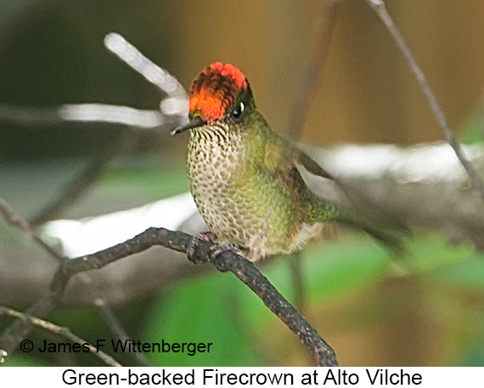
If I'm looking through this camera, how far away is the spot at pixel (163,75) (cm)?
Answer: 25.9 centimeters
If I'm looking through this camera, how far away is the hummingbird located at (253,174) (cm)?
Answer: 23.2 centimeters
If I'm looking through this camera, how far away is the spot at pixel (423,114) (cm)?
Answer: 25.7 centimeters
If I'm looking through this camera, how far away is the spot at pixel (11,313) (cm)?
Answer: 26.3 centimeters
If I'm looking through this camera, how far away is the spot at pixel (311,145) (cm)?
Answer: 25.5 centimeters
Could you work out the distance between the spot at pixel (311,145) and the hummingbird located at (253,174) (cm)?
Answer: 2.9 centimeters
